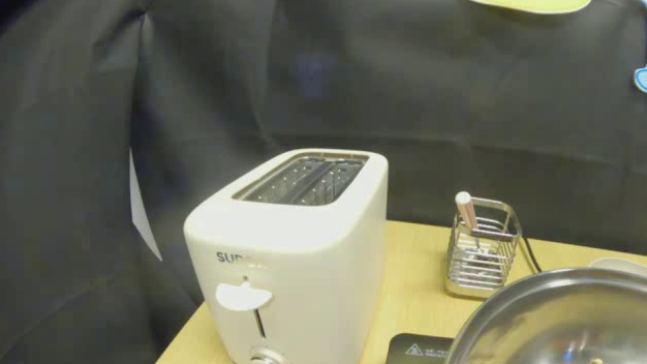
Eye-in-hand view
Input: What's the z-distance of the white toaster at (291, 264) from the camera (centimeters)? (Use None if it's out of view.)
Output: The white toaster at (291, 264) sits about 19.7 cm away.
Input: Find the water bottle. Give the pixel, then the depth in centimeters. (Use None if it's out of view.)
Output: None
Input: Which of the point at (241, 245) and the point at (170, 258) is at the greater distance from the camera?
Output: The point at (170, 258).
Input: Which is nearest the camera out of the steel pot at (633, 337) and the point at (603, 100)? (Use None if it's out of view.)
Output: The steel pot at (633, 337) is closer to the camera.
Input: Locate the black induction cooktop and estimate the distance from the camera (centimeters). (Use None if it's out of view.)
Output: (414, 358), 21.6 cm
